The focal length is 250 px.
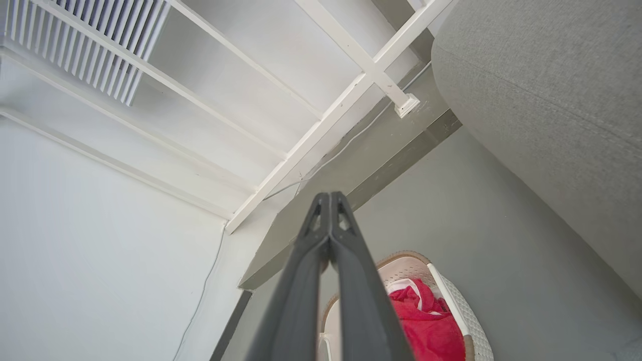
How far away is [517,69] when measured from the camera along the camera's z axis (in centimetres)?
23.3

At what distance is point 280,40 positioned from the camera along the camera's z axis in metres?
0.832

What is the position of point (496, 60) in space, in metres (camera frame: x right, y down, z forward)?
(0.190, -0.129, 0.259)

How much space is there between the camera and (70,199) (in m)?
0.795

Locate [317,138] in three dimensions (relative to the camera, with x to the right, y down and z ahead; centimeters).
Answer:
(-1.0, -13.7, 81.6)

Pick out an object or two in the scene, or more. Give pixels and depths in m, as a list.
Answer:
- bare white wall [100, 260]: 0.838 m

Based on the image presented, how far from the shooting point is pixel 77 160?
0.803 metres

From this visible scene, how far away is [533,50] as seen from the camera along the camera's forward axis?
0.219 meters

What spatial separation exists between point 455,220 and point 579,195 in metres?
0.360

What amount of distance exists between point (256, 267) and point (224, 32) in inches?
35.71

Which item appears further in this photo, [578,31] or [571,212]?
[571,212]

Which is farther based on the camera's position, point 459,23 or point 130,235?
point 130,235

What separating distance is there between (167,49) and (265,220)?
76.6cm

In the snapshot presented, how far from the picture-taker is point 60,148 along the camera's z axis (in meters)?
0.778

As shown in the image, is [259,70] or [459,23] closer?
[459,23]

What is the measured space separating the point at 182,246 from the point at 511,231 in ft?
3.503

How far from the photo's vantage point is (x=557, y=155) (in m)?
0.205

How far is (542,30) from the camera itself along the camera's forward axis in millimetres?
215
